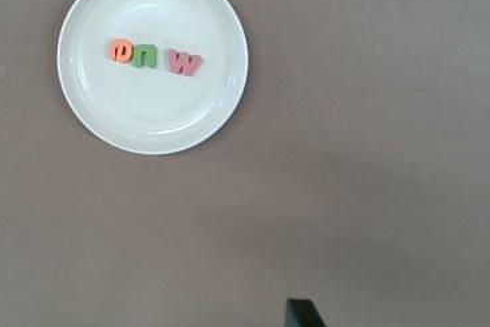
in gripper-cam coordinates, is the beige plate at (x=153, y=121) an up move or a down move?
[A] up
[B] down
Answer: [A]
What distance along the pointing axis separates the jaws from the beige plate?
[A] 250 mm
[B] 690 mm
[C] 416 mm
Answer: [C]
